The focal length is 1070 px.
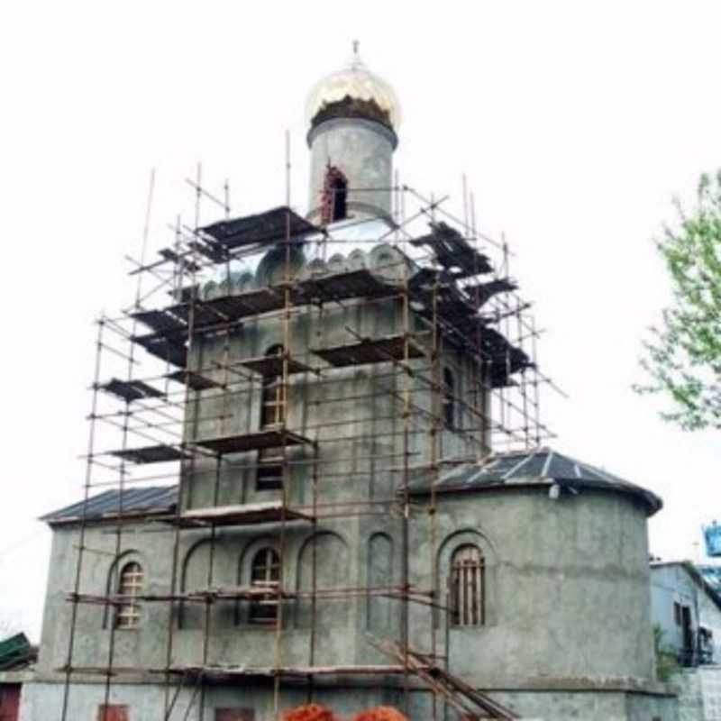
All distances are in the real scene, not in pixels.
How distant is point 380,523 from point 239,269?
7.11 m

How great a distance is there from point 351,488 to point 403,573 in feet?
6.45

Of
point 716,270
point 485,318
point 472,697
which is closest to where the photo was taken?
point 716,270

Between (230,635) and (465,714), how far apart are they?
544 centimetres

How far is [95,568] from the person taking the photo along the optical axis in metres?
25.0

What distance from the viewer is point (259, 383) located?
77.2 ft

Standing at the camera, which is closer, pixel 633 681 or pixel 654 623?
pixel 633 681

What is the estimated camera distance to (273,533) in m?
22.0

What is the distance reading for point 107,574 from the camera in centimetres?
2473

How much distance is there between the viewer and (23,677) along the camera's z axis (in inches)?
1011

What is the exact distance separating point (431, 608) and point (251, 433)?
16.3 ft

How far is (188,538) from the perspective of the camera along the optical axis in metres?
23.2

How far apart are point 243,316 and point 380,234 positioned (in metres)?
3.59

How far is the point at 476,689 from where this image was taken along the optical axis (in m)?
19.5

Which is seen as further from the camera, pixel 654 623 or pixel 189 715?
pixel 654 623

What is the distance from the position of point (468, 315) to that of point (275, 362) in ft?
16.0

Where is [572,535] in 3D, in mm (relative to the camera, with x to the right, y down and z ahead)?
(3989, 3295, 20094)

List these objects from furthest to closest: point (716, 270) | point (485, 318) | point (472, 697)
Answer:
point (485, 318) > point (472, 697) > point (716, 270)

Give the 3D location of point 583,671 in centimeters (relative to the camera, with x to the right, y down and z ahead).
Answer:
(403, 562, 1931)

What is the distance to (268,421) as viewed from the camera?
76.4ft

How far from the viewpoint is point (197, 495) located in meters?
23.4

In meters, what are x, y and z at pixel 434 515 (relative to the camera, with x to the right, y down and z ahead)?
(1.45, 3.02, 20.89)

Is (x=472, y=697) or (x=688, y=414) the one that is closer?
(x=688, y=414)
